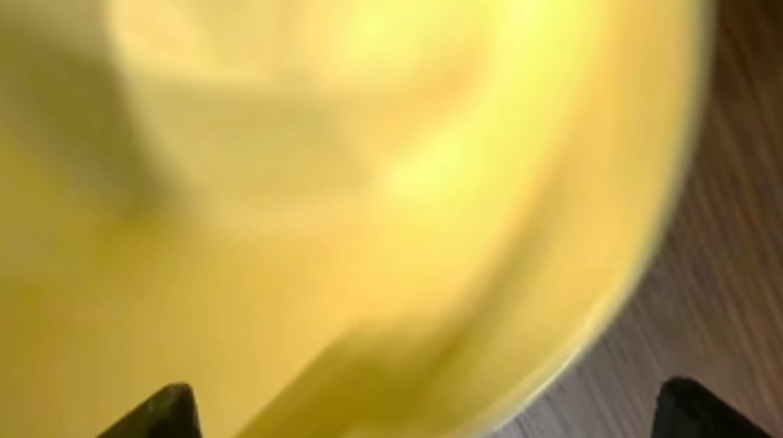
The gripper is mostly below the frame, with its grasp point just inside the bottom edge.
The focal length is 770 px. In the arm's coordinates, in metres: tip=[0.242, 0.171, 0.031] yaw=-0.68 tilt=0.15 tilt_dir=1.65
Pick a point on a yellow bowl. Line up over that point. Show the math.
Yellow bowl: at (194, 20)
Spot straight below the gripper: (454, 265)
Offset right in the image ≈ -0.043 m
Offset up in the image ≈ 0.042 m
Image right, in the arm's axes = (cos(yaw), sin(yaw)) = (cos(-0.68), sin(-0.68)) = (0.778, -0.629)
Image up, in the arm's axes = (-sin(yaw), cos(yaw)) = (0.629, 0.778)
Move = offset right × image right + offset up × image up = -0.043 × (0.778, -0.629) + 0.042 × (0.629, 0.778) = (-0.007, 0.060) m
Target = tip + move = (0.242, 0.171) + (-0.007, 0.060) = (0.235, 0.231) m
Distance to move = √((-0.007)² + 0.060²) = 0.060 m
Already lined up (within 0.02 m)? 0.060 ≥ 0.02, so no
